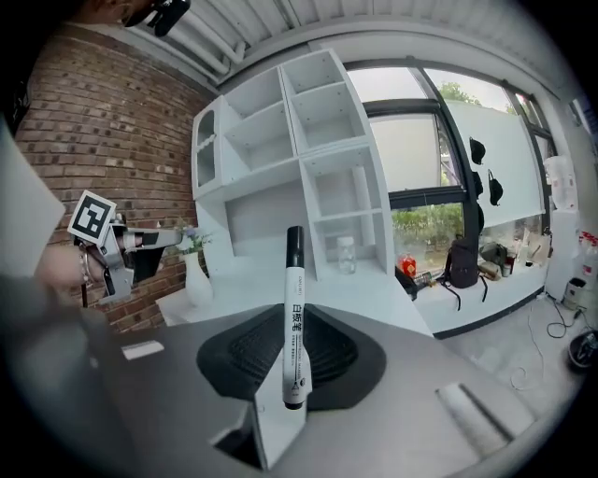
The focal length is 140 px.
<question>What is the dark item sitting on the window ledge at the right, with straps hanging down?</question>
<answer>A black backpack</answer>
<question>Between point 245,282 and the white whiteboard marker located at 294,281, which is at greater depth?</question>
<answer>Point 245,282.</answer>
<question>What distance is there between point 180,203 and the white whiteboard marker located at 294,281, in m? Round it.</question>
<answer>~1.05 metres.</answer>
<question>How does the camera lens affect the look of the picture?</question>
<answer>It is a wide fisheye view, with curved lines and dark corners.</answer>
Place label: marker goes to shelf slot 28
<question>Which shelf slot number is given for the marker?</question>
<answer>The marker goes to shelf slot 28.</answer>
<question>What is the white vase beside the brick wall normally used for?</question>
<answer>Holding flowers</answer>
